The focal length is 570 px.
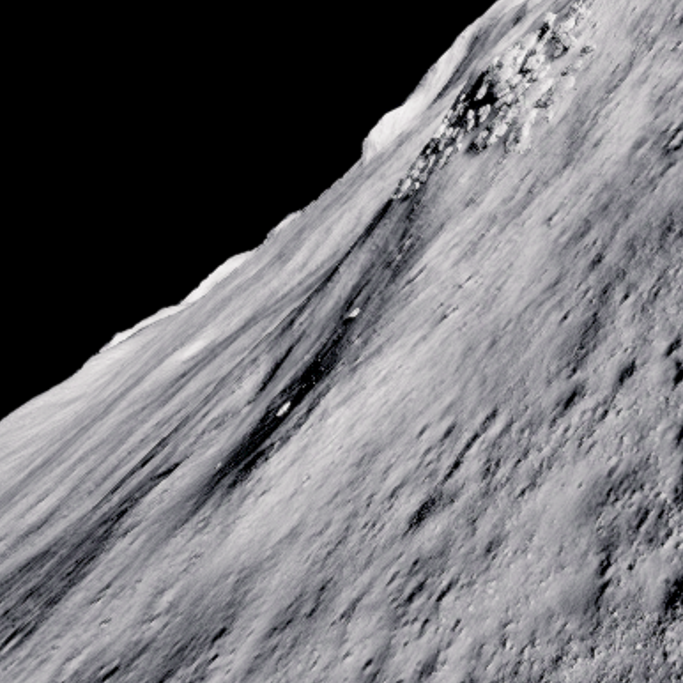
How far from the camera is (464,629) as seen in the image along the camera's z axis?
29.0 ft

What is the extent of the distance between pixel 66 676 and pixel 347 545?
39.3ft

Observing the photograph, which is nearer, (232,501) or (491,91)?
(232,501)

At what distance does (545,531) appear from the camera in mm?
8808

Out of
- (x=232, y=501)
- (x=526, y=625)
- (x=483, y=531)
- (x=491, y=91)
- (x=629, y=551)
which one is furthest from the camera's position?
(x=491, y=91)

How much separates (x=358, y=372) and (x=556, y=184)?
9217 millimetres

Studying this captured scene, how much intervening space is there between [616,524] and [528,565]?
61.3 inches

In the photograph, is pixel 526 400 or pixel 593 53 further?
pixel 593 53

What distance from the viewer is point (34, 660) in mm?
23330

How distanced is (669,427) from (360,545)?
721 cm

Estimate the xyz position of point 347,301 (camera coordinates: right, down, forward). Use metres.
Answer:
(0.56, -2.28, 31.06)

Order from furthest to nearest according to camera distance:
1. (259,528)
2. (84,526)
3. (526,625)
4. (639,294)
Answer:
(84,526) > (259,528) > (639,294) > (526,625)

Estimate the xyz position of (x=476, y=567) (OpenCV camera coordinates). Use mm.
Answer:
(2333, 3737, 9535)

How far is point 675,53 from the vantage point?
16244 millimetres

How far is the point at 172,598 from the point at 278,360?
19.9m

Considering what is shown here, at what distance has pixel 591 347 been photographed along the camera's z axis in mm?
10915

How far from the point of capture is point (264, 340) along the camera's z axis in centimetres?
5879

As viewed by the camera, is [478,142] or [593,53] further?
[478,142]

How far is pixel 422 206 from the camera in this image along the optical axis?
96.3 feet

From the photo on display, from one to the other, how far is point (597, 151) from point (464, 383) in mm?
9027

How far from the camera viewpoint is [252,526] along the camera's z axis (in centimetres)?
1760

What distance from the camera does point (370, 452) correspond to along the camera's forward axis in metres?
15.4

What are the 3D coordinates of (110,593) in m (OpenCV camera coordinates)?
(-8.05, 8.99, 22.97)
